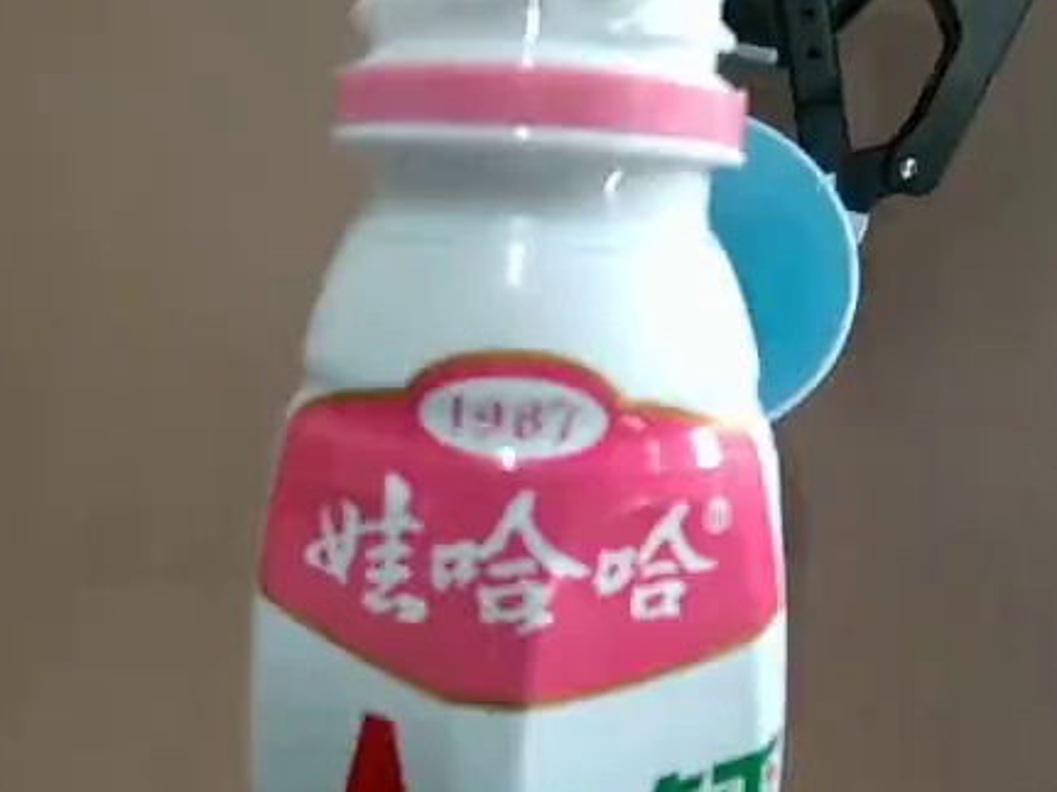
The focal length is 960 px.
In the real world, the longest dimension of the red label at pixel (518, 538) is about 4.6 cm.
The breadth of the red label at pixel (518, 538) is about 2.8 cm.
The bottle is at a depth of 7.5 cm.
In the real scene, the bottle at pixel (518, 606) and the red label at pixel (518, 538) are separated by 0.5 cm, point to point.
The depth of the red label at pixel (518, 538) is 7.5 cm.
